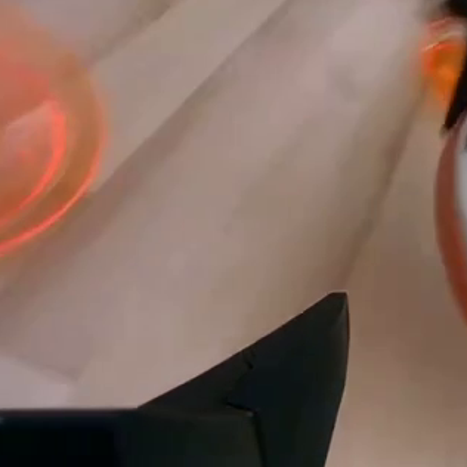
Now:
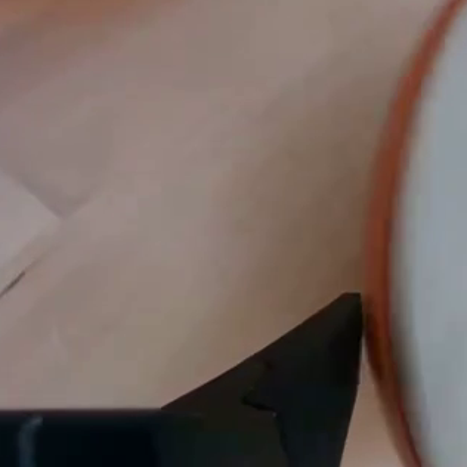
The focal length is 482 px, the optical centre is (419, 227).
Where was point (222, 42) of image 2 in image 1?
[150, 236]
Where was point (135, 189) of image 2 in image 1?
[121, 350]
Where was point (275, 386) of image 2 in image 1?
on the gripper
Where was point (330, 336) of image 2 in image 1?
on the gripper
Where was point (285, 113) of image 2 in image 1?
[207, 266]
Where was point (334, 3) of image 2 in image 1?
[218, 183]
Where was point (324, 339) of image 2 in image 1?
on the gripper
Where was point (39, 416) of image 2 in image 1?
on the gripper
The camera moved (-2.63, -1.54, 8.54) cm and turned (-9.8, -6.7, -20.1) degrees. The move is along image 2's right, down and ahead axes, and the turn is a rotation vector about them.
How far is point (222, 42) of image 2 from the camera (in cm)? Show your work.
Match in image 1: (150, 236)
Lens distortion: small
Without the rotation = (150, 236) rotated by (9.8, 6.7, 20.1) degrees = (239, 75)
Parallax in y = 75 - 42 = 33 px
Pixels from centre = 75 - 227 = -152 px
Depth = (focal length × move down - pixels from centre × move ahead) / parallax = (482 × (-1.54) - (-152) × 8.54) / 33 = (-742.28 - (-1298.08)) / 33 = 555.8 / 33 = 16.8 cm
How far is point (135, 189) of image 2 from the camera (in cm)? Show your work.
Match in image 1: (121, 350)
Lens distortion: small
Without the rotation = (121, 350) rotated by (9.8, 6.7, 20.1) degrees = (188, 170)
Parallax in x = 188 - 135 = 53 px
Pixels from centre = 188 - 419 = -231 px
Depth = (focal length × move right - pixels from centre × move ahead) / parallax = (482 × (-2.63) - (-231) × 8.54) / 53 = (-1267.66 - (-1972.74)) / 53 = 705.08 / 53 = 13.3 cm
